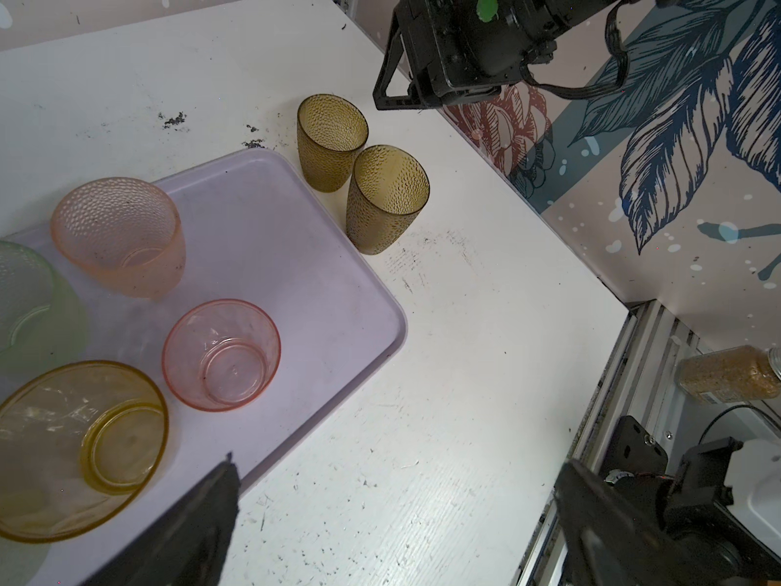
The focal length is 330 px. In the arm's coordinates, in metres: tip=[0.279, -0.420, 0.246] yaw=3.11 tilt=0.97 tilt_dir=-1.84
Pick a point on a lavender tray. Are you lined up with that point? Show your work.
Lavender tray: at (336, 285)
Where the gripper would land if it went straight down: (307, 470)
Error right in the image ≈ 0.011 m
Error up in the image ≈ 0.166 m
Image right, in the arm's axes = (cos(yaw), sin(yaw)) = (cos(3.11), sin(3.11)) = (-1.000, 0.032)
Image up, in the arm's axes = (-sin(yaw), cos(yaw)) = (-0.032, -1.000)
Move = error right × image right + error up × image up = 0.011 × (-1.000, 0.032) + 0.166 × (-0.032, -1.000) = (-0.016, -0.166) m
Target = tip + move = (0.279, -0.420) + (-0.016, -0.166) = (0.263, -0.586) m
Length of the move = √((-0.016)² + (-0.166)²) = 0.167 m
Lined up (within 0.02 m)? 0.167 ≥ 0.02, so no
